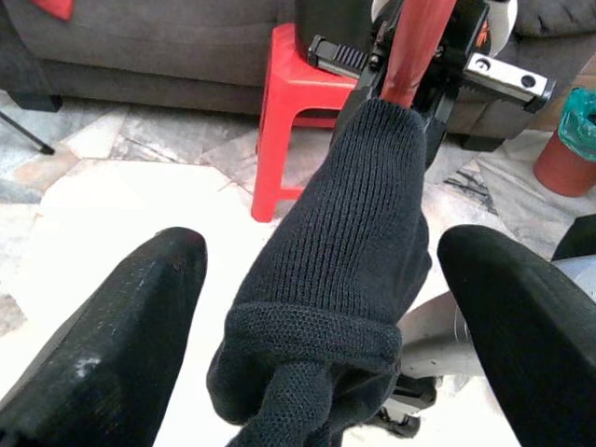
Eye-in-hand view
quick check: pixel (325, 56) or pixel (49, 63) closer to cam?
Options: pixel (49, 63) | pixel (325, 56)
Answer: pixel (325, 56)
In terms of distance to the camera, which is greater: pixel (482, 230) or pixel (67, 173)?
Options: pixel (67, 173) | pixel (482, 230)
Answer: pixel (67, 173)
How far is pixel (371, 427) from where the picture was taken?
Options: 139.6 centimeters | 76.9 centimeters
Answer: 76.9 centimeters
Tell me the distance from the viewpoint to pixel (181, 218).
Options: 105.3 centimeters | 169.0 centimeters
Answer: 105.3 centimeters
